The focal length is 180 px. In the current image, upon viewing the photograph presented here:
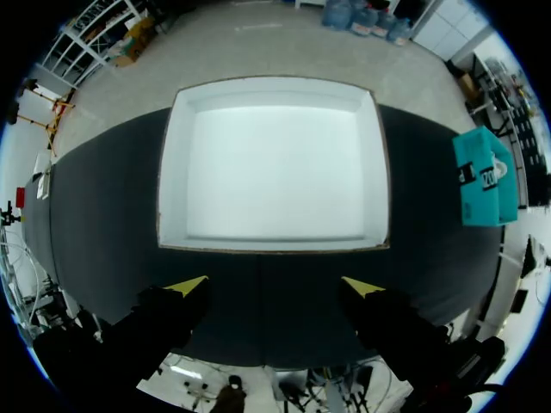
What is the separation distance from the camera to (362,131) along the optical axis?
0.328 m

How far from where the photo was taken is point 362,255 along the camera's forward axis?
0.350m

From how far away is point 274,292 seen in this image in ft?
1.152

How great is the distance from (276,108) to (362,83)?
10.94 inches

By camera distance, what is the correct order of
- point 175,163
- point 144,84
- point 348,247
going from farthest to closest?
1. point 144,84
2. point 175,163
3. point 348,247

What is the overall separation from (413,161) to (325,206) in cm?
27.6

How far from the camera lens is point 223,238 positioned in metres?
0.347

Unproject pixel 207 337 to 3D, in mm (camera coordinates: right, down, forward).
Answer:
(-173, 318, 352)

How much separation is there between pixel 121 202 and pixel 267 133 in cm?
41.5

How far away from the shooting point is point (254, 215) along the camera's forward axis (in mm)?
348

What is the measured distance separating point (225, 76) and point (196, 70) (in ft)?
0.287

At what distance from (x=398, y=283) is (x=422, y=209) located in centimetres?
19.4

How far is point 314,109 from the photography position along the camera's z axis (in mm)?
349

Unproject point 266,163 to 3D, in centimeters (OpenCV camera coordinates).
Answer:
(-1.9, -9.5, 34.9)

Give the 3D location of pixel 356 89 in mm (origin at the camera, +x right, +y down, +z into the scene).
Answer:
(150, -227, 258)

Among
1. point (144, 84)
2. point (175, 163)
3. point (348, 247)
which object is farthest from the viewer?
point (144, 84)

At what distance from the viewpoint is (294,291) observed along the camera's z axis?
351 mm

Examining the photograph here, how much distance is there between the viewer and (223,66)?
354 millimetres

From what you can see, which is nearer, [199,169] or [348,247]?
[348,247]

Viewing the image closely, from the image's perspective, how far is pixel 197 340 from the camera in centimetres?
35.2

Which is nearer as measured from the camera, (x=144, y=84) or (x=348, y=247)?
(x=348, y=247)

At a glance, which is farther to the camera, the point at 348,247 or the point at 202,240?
the point at 202,240

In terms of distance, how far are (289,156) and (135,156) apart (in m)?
0.397
